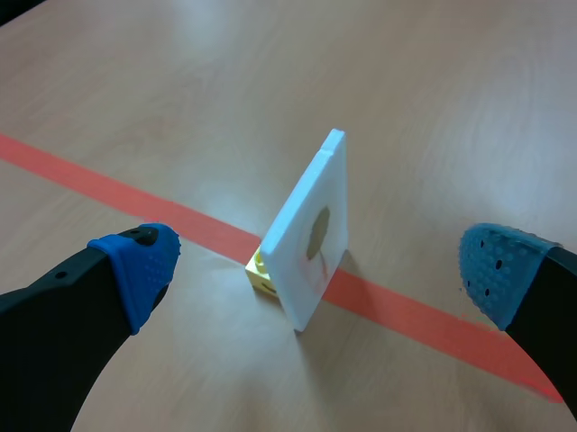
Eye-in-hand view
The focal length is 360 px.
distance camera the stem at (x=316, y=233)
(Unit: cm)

13.9 centimetres

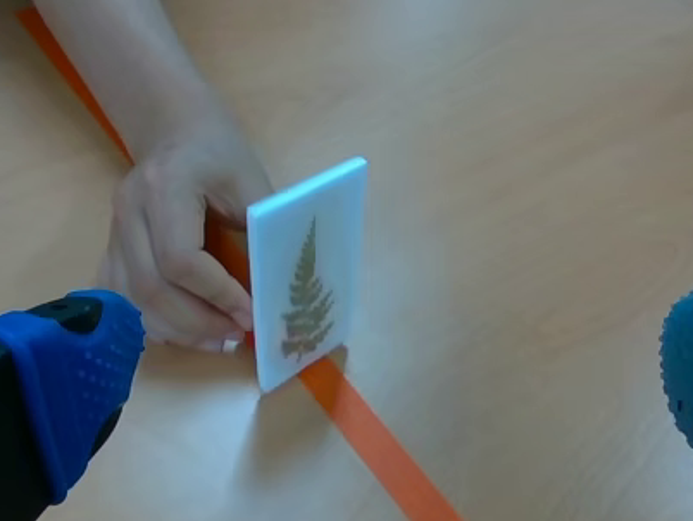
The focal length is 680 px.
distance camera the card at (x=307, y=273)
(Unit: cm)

28.6 centimetres

